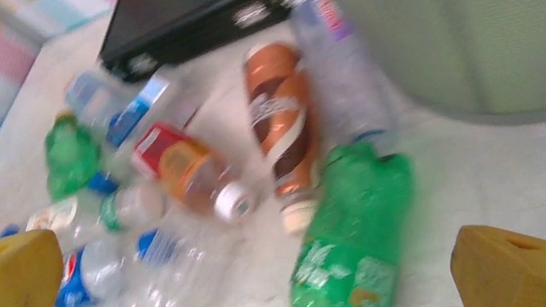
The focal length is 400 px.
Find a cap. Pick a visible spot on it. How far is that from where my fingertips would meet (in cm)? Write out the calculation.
Where the fingertips would meet: at (256, 250), depth ≈ 9.3 cm
Cap: at (235, 200), depth ≈ 31.8 cm
Forward = object depth − fingertip depth = 31.8 − 9.3 = 22.5 cm
Right of the fingertips ≈ -1.3 cm
Down from the fingertips ≈ 4.5 cm
Total distance = √(forward² + right² + down²) = √(22.5² + (-1.3)² + 4.5²) = 23.0 cm
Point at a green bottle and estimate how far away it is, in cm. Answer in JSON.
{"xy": [71, 150], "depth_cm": 47.7}
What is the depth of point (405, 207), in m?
0.250
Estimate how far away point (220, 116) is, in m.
0.434
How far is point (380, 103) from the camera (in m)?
0.290
